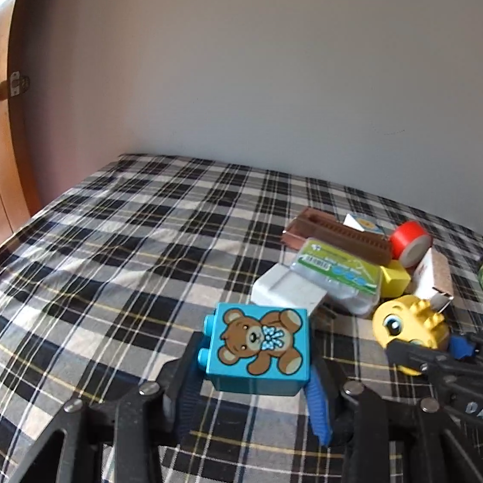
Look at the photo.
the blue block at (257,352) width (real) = 37 mm
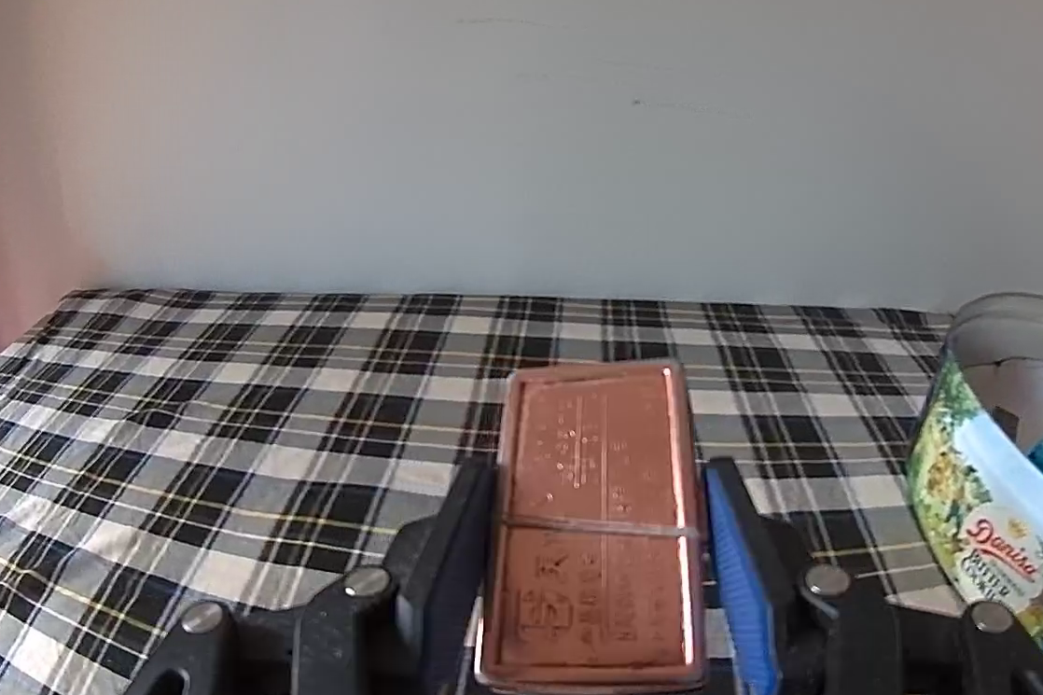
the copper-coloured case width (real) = 39 mm
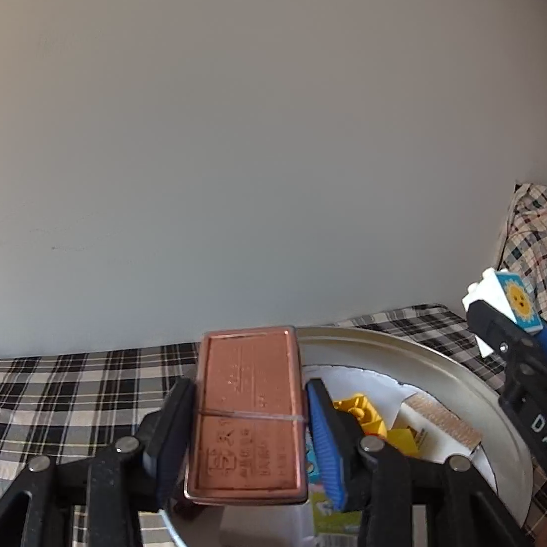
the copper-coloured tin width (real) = 39 mm
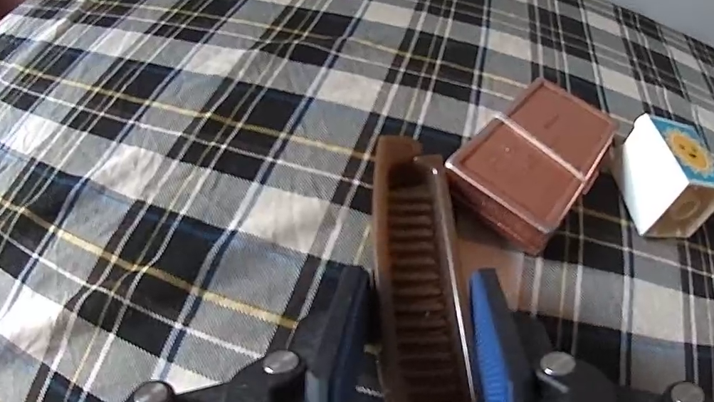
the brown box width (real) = 42 mm
